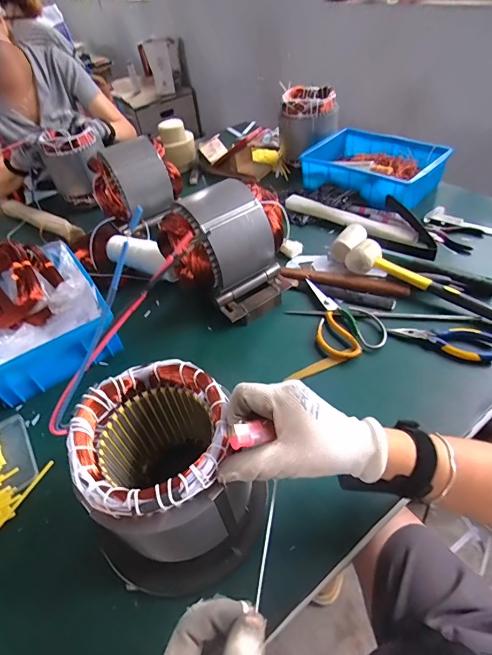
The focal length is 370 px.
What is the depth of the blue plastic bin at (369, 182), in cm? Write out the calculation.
Edge pixels: (301, 154), (440, 182)
Physical span ~ 34.9 cm
Span in pixels = sqrt((440 - 301)**2 + (182 - 154)**2) = 142 px
Distance from the camera = focal length * physical span / span in pixels = 370 * 34.9 / 142 = 90.9 cm
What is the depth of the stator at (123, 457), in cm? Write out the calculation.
Edge pixels: (159, 360), (159, 562)
Physical span ~ 20.3 cm
Span in pixels = 562 - 360 = 202 px
Distance from the camera = focal length * physical span / span in pixels = 370 * 20.3 / 202 = 37.2 cm
